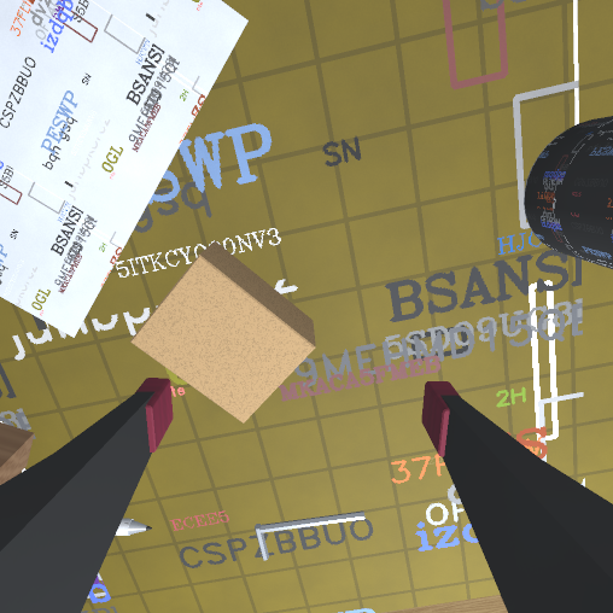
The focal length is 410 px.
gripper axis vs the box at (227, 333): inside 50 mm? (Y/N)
Y.
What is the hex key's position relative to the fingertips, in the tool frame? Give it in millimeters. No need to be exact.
Travel 2 mm to the right, 152 mm down and 91 mm forward.
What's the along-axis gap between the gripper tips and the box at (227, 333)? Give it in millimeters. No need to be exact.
Still 48 mm.
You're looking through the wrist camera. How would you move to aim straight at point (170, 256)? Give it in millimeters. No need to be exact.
76 mm to the left and 45 mm up.
